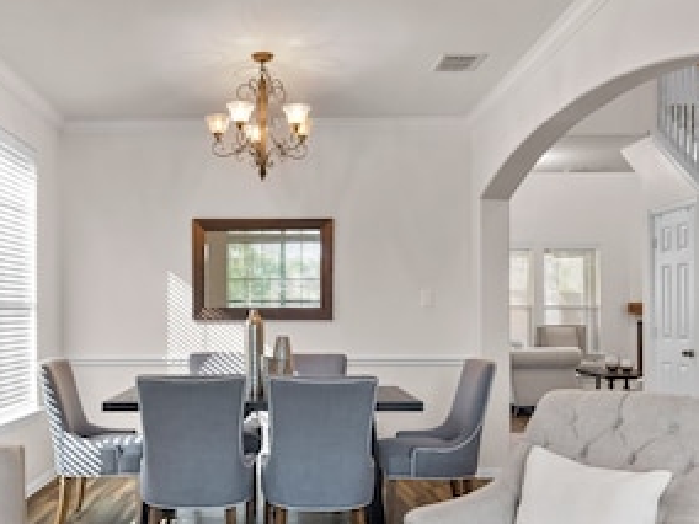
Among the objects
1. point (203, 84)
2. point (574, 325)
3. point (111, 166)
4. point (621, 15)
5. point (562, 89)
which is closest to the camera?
point (621, 15)

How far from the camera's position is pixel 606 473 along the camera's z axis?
8.82 feet

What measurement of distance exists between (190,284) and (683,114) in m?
3.79

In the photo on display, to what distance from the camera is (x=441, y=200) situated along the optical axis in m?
6.34

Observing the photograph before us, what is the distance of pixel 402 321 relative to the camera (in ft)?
20.6

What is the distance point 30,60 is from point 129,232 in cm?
175

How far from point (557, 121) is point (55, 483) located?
4077mm

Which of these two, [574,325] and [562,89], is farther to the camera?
[574,325]

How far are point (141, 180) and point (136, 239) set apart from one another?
0.45 meters

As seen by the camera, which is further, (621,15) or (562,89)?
(562,89)

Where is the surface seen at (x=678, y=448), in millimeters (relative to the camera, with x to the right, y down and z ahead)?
(1018, 589, 2633)

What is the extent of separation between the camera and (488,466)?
6077 millimetres

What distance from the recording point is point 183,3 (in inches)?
153

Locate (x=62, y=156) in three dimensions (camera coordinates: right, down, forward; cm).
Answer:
(-218, -80, 616)

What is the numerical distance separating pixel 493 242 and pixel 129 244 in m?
2.70

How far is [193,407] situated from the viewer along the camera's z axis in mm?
3624

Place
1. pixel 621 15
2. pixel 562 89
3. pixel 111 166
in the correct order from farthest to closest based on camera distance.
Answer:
pixel 111 166 > pixel 562 89 > pixel 621 15

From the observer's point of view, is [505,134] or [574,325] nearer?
[505,134]

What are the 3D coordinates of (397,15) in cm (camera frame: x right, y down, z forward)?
(22, -119, 416)

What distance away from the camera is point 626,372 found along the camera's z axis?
8784 mm

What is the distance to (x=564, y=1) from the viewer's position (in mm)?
4049

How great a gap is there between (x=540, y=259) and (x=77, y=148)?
7.29 metres

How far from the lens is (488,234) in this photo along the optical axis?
6.04m
